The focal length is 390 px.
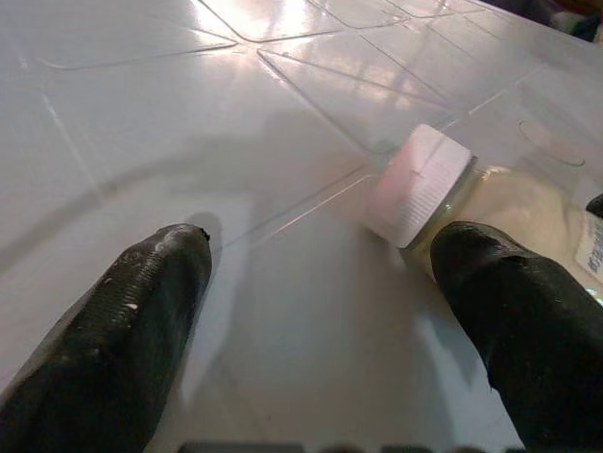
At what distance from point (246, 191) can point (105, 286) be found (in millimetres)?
73

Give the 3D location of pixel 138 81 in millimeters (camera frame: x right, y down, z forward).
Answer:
(-69, -62, 165)

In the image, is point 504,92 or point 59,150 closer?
point 59,150

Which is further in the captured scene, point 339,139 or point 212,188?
point 339,139

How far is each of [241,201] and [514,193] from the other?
88 mm

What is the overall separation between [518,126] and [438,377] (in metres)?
0.219

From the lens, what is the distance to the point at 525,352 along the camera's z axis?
0.069 metres

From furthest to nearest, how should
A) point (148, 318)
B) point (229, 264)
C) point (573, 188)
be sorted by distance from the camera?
point (573, 188), point (229, 264), point (148, 318)

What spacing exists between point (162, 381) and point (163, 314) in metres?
0.013

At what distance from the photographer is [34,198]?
4.34 inches

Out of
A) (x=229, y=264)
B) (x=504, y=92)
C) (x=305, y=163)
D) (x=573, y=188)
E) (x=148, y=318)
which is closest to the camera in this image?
(x=148, y=318)

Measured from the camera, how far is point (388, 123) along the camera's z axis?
0.205m

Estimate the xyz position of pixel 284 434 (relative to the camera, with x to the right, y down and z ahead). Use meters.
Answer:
(-0.004, 0.046, 0.086)

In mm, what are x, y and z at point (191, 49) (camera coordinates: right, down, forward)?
(-56, -90, 198)

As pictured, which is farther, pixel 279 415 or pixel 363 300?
pixel 363 300

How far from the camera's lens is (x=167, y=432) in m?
0.078

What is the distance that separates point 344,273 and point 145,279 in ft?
0.222

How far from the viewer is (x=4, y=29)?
16.3 cm

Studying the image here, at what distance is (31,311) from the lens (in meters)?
0.090

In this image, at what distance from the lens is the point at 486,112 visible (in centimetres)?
26.0

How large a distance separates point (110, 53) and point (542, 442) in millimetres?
203

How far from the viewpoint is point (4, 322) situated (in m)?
0.086

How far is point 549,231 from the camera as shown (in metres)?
0.117
